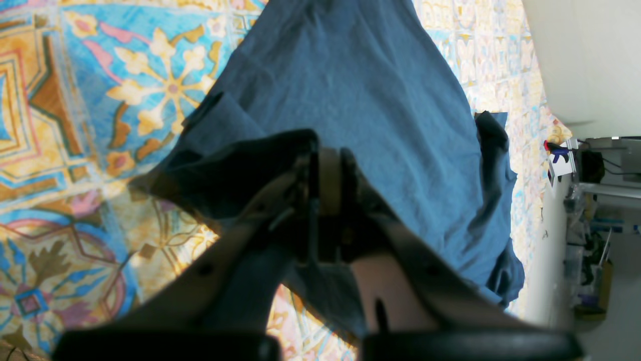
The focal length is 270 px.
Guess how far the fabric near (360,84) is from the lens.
I'd say 10.3 inches.

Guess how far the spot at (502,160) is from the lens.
I'd say 17.2 inches.

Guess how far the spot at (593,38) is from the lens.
I'd say 23.8 inches.

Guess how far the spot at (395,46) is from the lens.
I'd say 11.5 inches.

